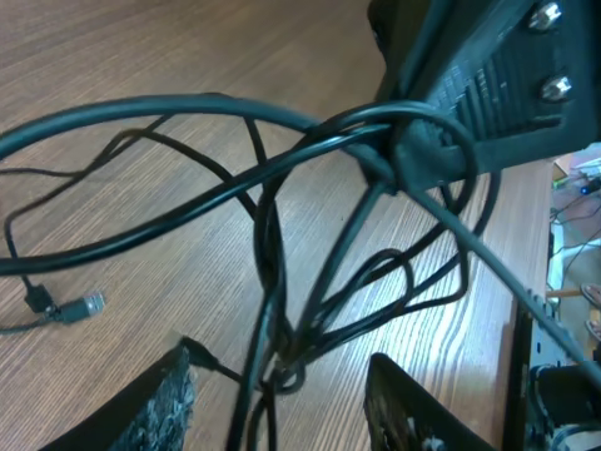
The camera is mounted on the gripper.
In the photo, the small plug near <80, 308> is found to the left of the gripper.
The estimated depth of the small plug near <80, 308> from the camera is 303 mm.
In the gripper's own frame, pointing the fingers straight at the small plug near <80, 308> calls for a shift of 152 mm left and 116 mm down.
